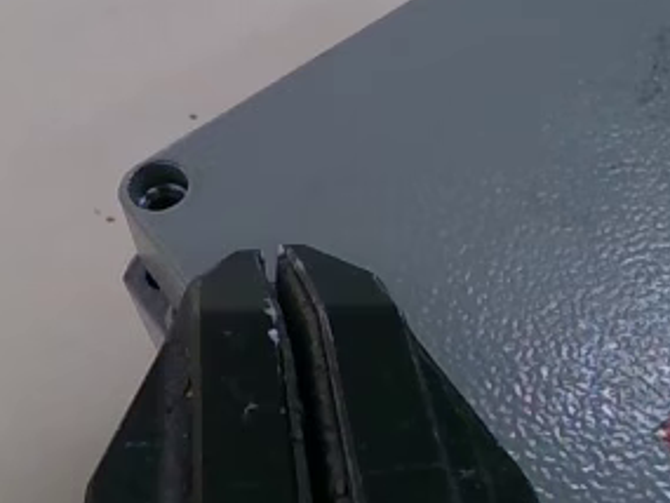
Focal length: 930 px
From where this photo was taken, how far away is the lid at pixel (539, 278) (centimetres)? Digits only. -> 10.9
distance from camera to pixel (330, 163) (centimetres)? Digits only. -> 11.7
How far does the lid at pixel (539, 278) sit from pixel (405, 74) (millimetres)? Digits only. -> 33
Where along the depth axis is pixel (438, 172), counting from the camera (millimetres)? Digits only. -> 116
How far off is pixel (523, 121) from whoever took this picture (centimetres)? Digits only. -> 12.0
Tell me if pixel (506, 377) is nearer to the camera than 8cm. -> No
